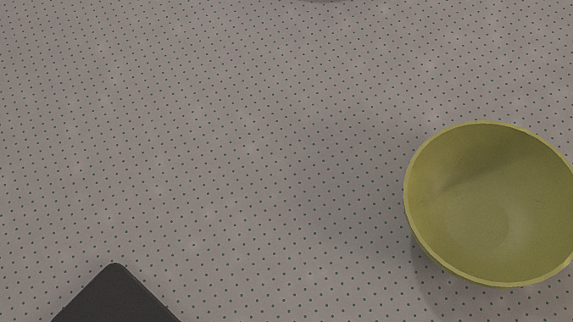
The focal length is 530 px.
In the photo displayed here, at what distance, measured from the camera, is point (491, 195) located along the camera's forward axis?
1.427ft

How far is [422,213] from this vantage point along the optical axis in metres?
0.422

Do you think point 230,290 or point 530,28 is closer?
point 230,290

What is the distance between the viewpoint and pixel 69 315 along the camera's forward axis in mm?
412

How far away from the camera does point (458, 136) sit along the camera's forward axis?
0.420m

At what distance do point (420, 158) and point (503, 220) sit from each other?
0.290ft

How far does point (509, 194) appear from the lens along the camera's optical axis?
1.417 feet

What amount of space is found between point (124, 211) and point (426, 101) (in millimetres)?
288

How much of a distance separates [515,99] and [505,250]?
14.8 cm

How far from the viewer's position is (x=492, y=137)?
421 mm

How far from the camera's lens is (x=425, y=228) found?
0.418m

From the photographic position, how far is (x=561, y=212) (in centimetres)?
39.7

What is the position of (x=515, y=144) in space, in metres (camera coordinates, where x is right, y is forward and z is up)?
(0.182, 0.417, 0.013)

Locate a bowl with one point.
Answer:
[495, 204]

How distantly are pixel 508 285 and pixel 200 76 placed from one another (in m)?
0.329

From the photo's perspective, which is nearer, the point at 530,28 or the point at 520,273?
the point at 520,273

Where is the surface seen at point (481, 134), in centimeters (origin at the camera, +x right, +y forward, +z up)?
(15.6, 42.0, 2.1)
